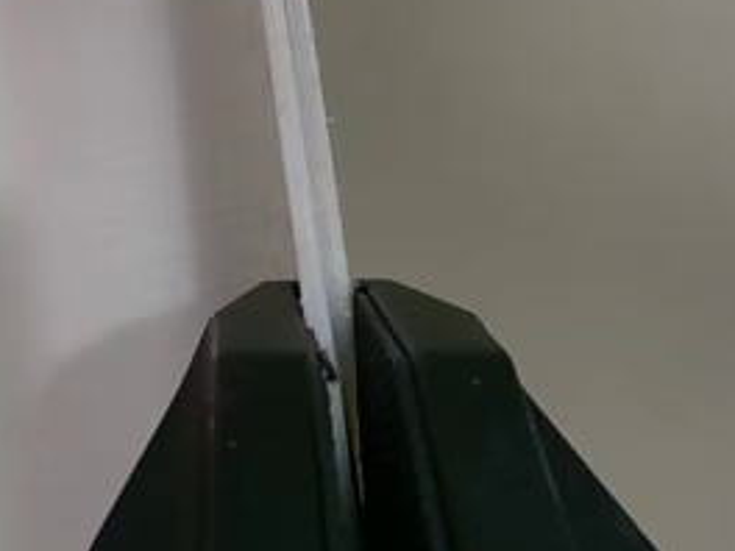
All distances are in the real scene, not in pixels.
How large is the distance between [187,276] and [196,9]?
3.4cm

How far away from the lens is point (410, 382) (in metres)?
0.07

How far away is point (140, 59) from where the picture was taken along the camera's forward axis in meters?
0.13

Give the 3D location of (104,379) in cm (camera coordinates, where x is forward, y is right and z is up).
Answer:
(11.5, -2.8, -1.1)

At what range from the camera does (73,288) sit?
4.73 inches

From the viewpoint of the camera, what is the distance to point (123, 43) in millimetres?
130

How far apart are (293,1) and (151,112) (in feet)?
0.10

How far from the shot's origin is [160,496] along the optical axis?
0.07 meters

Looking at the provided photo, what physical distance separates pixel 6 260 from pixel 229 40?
3.6 cm

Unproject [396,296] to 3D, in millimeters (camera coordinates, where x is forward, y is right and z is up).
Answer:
(87, 2, -2)

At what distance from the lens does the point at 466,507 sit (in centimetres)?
6.7

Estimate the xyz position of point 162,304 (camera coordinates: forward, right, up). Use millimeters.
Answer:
(118, -22, -3)

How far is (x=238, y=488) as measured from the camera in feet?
0.22

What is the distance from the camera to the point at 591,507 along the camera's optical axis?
6.9cm

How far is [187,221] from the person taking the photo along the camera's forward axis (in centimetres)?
12.2
